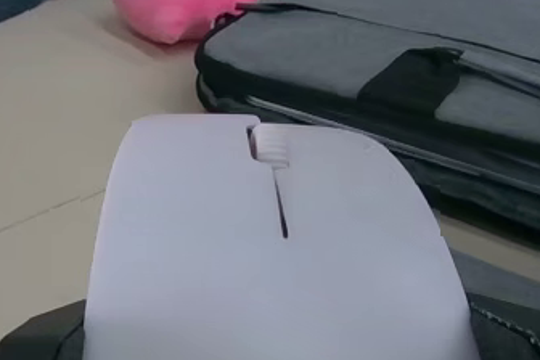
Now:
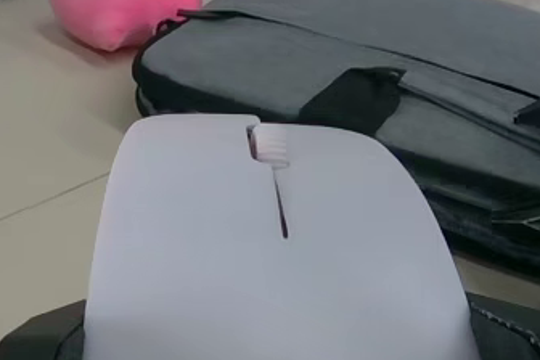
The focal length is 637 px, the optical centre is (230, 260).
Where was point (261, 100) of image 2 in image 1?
[321, 82]
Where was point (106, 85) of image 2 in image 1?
[167, 76]
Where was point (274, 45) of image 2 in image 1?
[330, 36]
